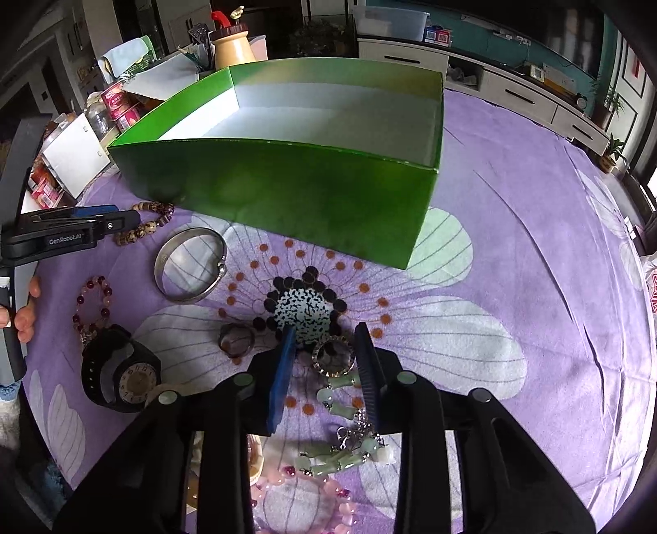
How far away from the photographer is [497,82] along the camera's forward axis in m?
1.011

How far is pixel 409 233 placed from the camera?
0.387ft

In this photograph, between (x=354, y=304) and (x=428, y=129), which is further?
(x=428, y=129)

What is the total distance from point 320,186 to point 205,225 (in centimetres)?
11.2

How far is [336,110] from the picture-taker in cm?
26.7

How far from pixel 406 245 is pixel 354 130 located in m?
0.174

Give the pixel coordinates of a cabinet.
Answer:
[513, 95]

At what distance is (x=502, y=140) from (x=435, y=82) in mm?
132

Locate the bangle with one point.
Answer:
(190, 265)

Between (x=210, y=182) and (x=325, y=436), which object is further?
(x=210, y=182)

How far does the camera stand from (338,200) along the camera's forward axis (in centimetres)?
11.8

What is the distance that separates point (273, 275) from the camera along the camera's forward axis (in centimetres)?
15.3

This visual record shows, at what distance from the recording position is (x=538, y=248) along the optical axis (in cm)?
15.0

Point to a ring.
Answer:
[236,340]

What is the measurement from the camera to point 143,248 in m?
0.174

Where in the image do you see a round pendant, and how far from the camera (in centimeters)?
[334, 356], 12.4 centimeters

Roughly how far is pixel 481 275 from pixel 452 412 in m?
0.111

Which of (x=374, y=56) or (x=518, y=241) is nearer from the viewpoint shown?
(x=518, y=241)

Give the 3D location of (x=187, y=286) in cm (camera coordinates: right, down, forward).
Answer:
(-9.2, 1.3, 15.2)

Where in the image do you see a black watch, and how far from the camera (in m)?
(121, 380), 0.088 m

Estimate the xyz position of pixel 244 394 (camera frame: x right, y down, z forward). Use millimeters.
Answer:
(-25, 40, 70)

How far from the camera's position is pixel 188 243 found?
172mm

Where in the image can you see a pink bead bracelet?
[333,505]
